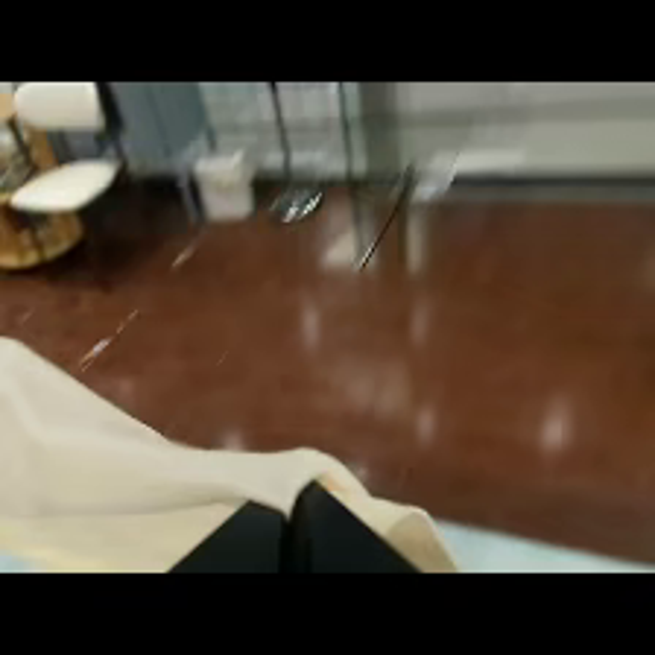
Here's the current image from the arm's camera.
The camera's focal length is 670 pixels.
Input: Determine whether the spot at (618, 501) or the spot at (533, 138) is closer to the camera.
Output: The spot at (618, 501)
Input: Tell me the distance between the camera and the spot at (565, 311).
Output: 269 cm
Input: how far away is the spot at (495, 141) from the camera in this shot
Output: 327 cm
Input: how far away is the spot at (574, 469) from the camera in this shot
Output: 210 cm
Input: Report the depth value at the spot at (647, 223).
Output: 303 cm
